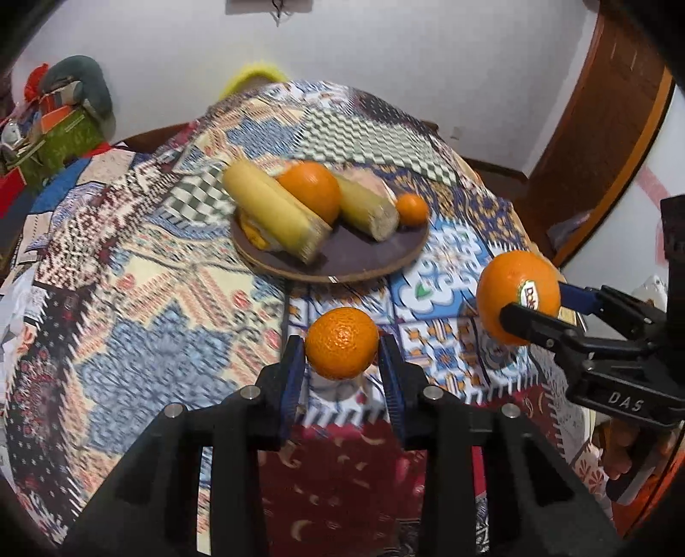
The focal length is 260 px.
need distance the patchwork cloth at x=141, y=326 to the small mandarin at x=341, y=343
Report lengths in centimeters. No need to be exact. ~16 cm
What does the small mandarin measure across, in centimeters? No need to be exact. ~3 cm
Please identify which of the patchwork cloth and the small mandarin is nearest the camera. The small mandarin
